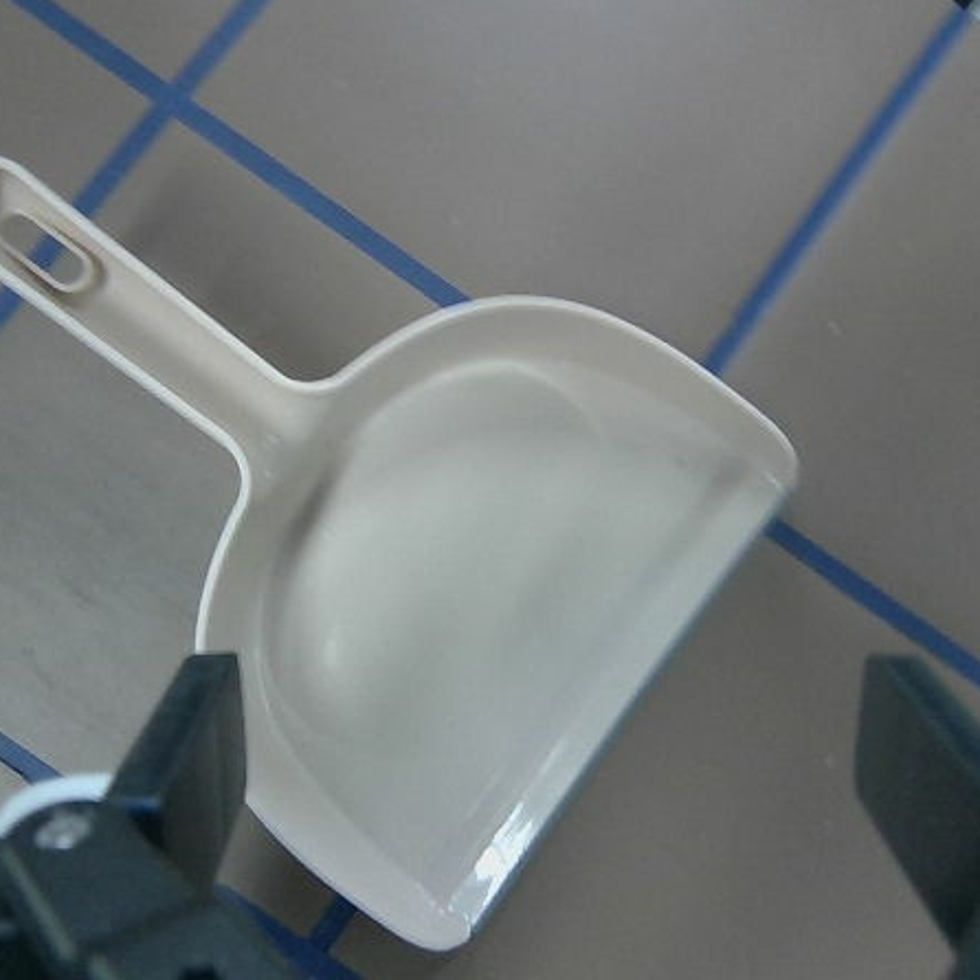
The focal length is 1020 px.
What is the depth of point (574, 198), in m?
0.42
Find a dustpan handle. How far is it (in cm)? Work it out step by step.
Pixel: (99, 293)
Endpoints: (88, 345), (146, 268)
Span in pixels = √((146 - 88)² + (345 - 268)²) = 96 px
Real span ≈ 3.6 cm
Depth = focal length · real span / span in pixels = 1020 · 3.6 / 96 = 38.2 cm
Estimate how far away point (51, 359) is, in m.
0.39
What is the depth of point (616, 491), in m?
0.40
